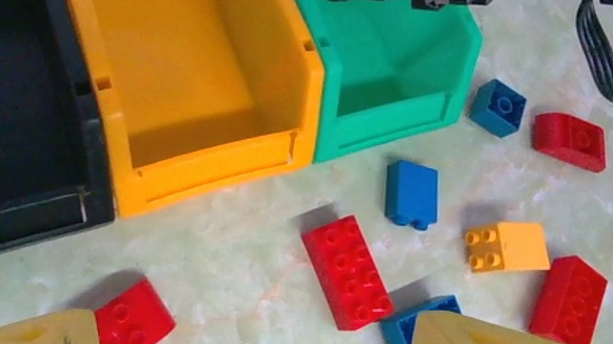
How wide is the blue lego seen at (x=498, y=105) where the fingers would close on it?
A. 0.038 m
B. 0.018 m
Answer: A.
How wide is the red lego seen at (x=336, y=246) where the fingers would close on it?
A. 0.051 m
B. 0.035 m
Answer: B.
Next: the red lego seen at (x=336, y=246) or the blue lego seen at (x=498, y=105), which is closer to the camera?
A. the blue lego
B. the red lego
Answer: B.
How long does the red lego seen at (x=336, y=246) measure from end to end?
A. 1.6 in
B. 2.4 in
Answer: B.
